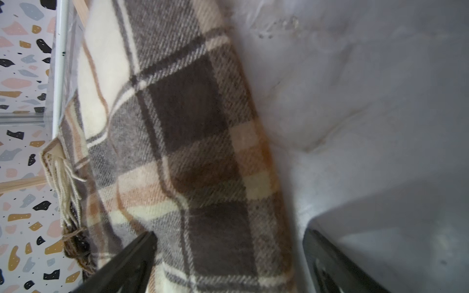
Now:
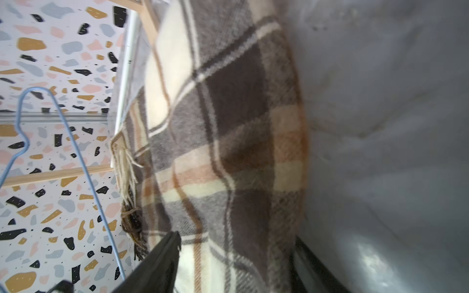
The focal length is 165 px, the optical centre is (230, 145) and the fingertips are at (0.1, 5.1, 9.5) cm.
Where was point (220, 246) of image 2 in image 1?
[180, 269]
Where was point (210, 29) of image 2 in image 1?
[151, 30]
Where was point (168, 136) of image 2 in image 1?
[109, 147]
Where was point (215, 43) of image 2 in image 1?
[157, 47]
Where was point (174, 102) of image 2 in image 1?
[111, 109]
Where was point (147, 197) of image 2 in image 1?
[93, 215]
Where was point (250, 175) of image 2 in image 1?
[207, 192]
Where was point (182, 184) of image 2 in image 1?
[127, 206]
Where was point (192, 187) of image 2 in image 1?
[138, 210]
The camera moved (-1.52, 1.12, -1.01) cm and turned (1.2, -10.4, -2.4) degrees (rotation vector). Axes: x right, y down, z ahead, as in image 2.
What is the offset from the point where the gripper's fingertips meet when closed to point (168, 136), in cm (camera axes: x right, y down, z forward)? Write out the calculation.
Same point in image 1: (109, 147)
Lens distortion: small
Corrected for the turn = (109, 147) rotated by (-1.2, 10.4, 2.4) degrees = (150, 146)
Disparity in x = 150 − 168 = -18 px
Pixels from centre = 150 − 230 = -80 px
Depth = (focal length × move right − pixels from centre × move ahead) / disparity = (165 × (-1.52) − (-80) × (-1.01)) / (-18) = (-250.8 − 80.8) / (-18) = -331.6 / (-18) = 18.4 cm
Right of the camera = (x − centre x) × depth / focal length = (168 − 230) × 18.4 / 165 = -6.9 cm
Down from the camera = (y − centre y) × depth / focal length = (136 − 145) × 18.4 / 165 = -1.0 cm
Offset = (right, down, depth) − fingertips = (-6.9, -1.0, 18.4) − (0.1, 5.1, 9.5) = (-7.0, -6.1, 8.9) cm
Between the fingers? no
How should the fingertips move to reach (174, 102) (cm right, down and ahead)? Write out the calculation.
Same point in image 1: (111, 109)
Lens distortion: small
Corrected for the turn = (111, 109) rotated by (-1.2, 10.4, 2.4) degrees = (153, 112)
Disparity in x = 153 − 174 = -21 px
Pixels from centre = 153 − 230 = -77 px
Depth = (focal length × move right − pixels from centre × move ahead) / disparity = (165 × (-1.52) − (-77) × (-1.01)) / (-21) = (-250.8 − 77.77) / (-21) = -328.57 / (-21) = 15.6 cm
Right of the camera ≈ -5.4 cm
Down from the camera ≈ -3.9 cm
Offset = (right, down, depth) − fingertips = (-5.4, -3.9, 15.6) − (0.1, 5.1, 9.5) = (-5.5, -9.0, 6.1) cm
Between the fingers? no
